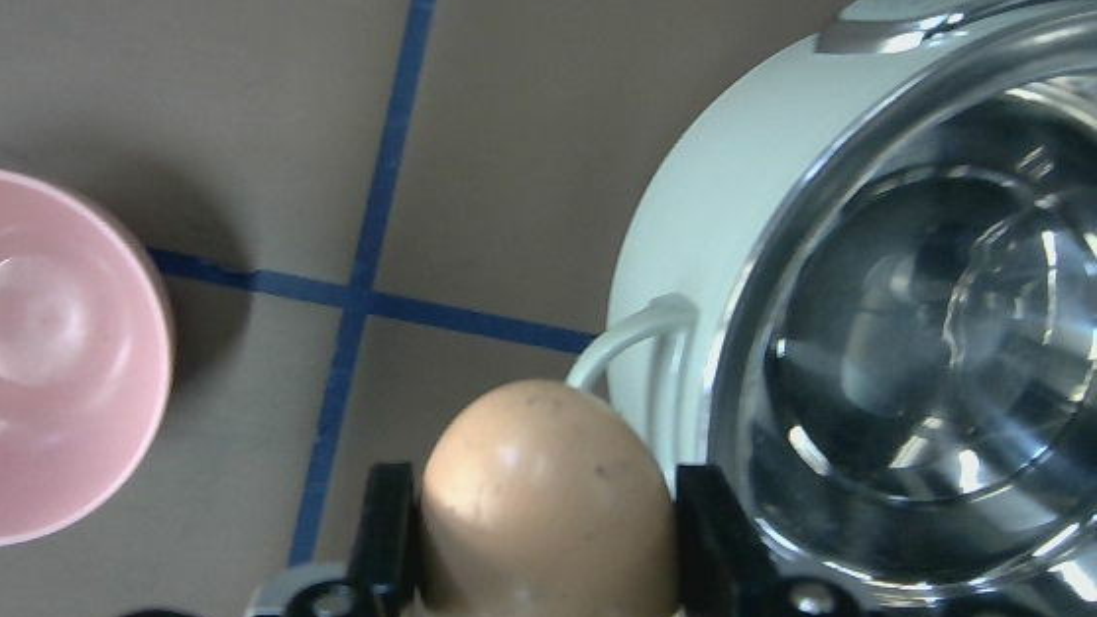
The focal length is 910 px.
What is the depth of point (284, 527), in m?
0.378
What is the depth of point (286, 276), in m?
0.366
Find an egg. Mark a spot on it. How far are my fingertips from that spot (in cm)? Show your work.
Where the fingertips would meet: at (543, 518), depth: about 16.0 cm
Egg: at (549, 531), depth: about 13.4 cm
Ahead = object depth - fingertip depth = 13.4 - 16.0 = -2.6 cm
Right of the fingertips: about -0.1 cm
Down from the fingertips: about -0.8 cm
Total distance = sqrt(ahead^2 + right^2 + down^2) = sqrt((-2.6)^2 + (-0.1)^2 + (-0.8)^2) = 2.7 cm
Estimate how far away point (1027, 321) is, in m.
0.336
